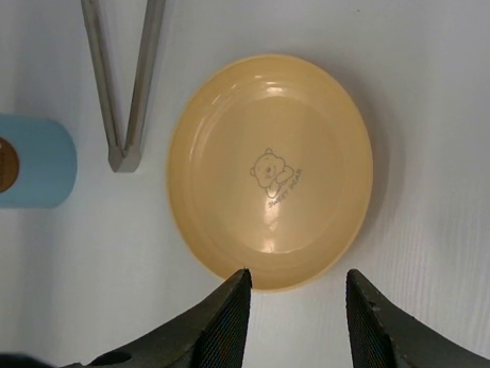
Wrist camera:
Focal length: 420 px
How should I move, left or right, to get my gripper in line with the plate at <269, 172>? Return JSON.
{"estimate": "left"}

Report the depth value at the plate at <269, 172>. [cm] Return JSON.
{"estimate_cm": 36.9}

